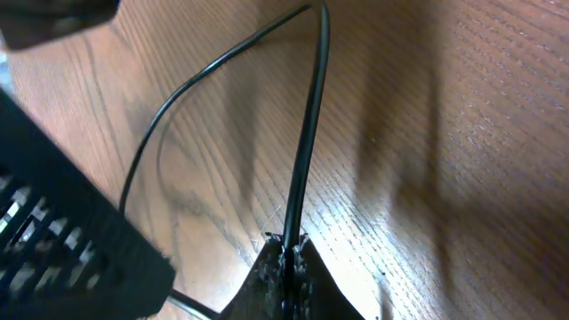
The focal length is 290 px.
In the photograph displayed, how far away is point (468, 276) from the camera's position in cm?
11.0

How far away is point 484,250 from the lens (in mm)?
108

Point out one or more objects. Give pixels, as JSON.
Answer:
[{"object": "black cable", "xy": [306, 133]}]

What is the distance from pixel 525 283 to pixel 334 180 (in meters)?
0.081

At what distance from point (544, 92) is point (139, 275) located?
5.78 inches

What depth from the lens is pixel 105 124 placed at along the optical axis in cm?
29.1

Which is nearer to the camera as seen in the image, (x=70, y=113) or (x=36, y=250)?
(x=36, y=250)

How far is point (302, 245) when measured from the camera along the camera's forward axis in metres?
0.085

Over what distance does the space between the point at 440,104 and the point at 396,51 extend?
0.033 m

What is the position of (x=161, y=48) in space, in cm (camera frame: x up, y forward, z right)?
(9.4, 24.5, -10.3)

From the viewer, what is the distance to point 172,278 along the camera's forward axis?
0.087m

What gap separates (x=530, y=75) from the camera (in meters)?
0.105

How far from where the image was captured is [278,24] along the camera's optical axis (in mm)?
174

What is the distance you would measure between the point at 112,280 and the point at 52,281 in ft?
0.041

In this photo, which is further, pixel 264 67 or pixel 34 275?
pixel 264 67

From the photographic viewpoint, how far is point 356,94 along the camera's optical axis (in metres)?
0.143

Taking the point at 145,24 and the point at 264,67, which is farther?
the point at 145,24

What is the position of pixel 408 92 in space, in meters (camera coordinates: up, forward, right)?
(0.029, 0.128, 0.057)
